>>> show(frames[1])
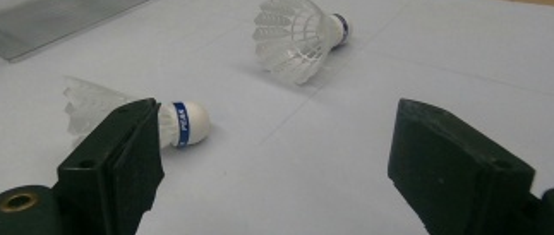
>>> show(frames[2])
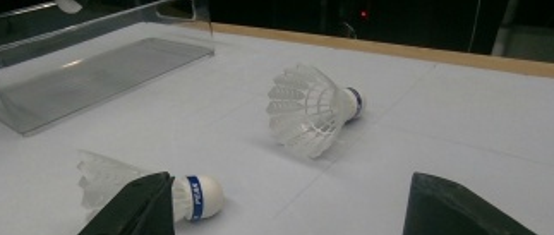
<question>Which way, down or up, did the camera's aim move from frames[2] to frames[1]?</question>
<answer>down</answer>
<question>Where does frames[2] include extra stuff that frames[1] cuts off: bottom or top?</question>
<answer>top</answer>
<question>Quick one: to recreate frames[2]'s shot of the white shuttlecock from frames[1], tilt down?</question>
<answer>no</answer>
